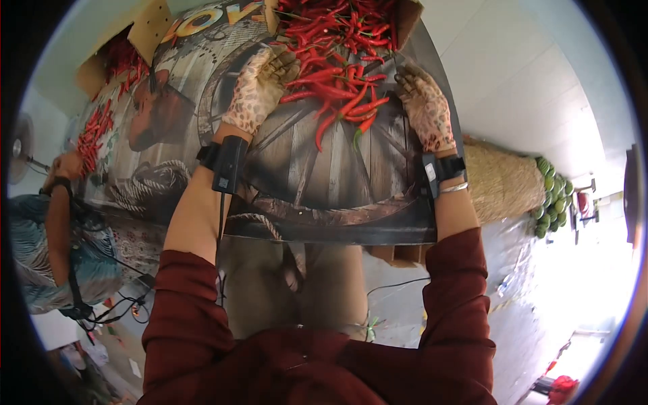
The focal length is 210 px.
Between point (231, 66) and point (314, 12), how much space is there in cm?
21.0

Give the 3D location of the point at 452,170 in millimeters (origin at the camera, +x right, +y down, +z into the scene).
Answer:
(198, -43, 279)

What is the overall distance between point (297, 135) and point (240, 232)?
0.175 meters

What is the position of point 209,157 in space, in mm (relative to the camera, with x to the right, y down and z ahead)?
(-157, -54, 245)

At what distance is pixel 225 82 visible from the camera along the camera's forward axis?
1.050 feet

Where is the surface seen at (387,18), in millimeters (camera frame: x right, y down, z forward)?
(134, -386, 307)

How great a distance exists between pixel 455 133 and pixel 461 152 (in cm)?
4.1

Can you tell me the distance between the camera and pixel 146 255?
0.401m

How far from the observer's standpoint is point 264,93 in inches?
11.16

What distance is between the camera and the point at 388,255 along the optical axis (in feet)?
2.655

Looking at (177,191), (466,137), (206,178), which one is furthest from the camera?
(466,137)

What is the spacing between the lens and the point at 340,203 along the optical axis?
1.022ft

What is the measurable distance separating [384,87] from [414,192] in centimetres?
20.2

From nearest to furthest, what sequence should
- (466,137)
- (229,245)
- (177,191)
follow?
(177,191), (229,245), (466,137)

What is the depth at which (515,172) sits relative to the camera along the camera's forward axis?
0.962 m

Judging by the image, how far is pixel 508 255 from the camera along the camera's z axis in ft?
3.657

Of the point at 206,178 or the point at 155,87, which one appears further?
the point at 155,87

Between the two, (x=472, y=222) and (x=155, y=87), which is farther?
(x=155, y=87)

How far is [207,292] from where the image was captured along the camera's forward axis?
21.6 centimetres

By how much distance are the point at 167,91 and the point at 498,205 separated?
5.268 ft

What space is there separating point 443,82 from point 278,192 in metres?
0.433

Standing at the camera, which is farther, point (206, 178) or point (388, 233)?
point (388, 233)

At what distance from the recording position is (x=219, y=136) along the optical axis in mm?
249
